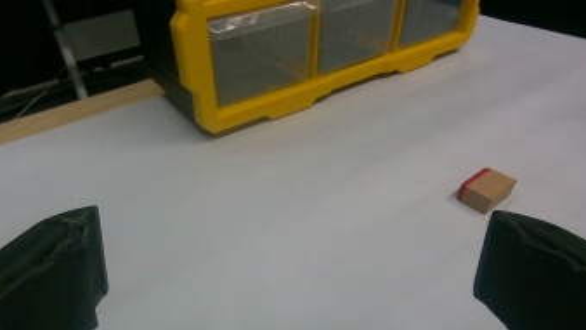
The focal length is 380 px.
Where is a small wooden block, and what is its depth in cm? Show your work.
Location: (486, 188)
Edge pixels: (467, 181), (503, 199)
Apparent span = sqrt((503 - 467)^2 + (199 - 181)^2) = 40 px
Actual span: about 2.8 cm
Depth = focal length * actual span / apparent span = 380 * 2.8 / 40 = 26.6 cm
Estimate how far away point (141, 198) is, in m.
0.313
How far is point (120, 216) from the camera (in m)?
0.299
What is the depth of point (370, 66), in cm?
42.9
